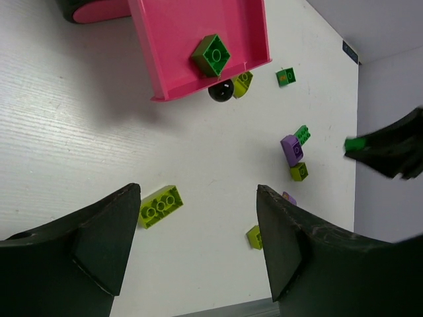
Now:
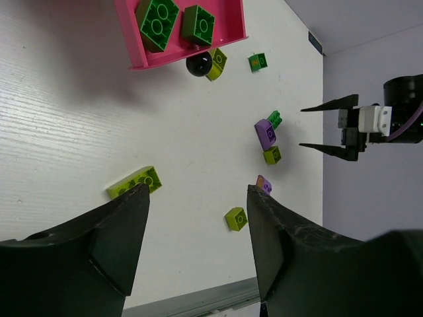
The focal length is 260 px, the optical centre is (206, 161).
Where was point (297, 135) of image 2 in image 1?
[326, 150]
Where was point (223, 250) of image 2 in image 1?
[243, 268]
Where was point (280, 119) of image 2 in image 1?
[308, 134]
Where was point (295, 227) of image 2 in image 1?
on the gripper
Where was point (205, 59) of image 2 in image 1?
[226, 85]
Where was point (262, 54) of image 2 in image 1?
[291, 69]
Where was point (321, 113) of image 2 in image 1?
[355, 125]
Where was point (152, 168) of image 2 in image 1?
[174, 187]
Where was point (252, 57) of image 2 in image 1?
[279, 72]
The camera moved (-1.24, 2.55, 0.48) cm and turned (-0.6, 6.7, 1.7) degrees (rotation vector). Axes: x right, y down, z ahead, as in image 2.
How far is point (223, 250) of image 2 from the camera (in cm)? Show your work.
Same point in image 1: (243, 268)
Lens distortion: small
Corrected for the turn = (243, 268) rotated by (0.6, -6.7, -1.7) degrees = (215, 263)
Parallax in y = 263 - 250 = 13 px
Pixels from centre = 263 - 161 = 102 px
Depth = (focal length · move down - pixels from centre · move ahead) / parallax = (260 · 2.55 - 102 · 0.48) / 13 = (663 - 48.96) / 13 = 614.04 / 13 = 47.2 cm
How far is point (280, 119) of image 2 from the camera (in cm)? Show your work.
Same point in image 1: (308, 134)
Lens distortion: small
Corrected for the turn = (308, 134) rotated by (0.6, -6.7, -1.7) degrees = (274, 130)
Parallax in y = 130 - 119 = 11 px
Pixels from centre = 130 - 161 = -31 px
Depth = (focal length · move down - pixels from centre · move ahead) / parallax = (260 · 2.55 - (-31) · 0.48) / 11 = (663 - (-14.88)) / 11 = 677.88 / 11 = 61.6 cm
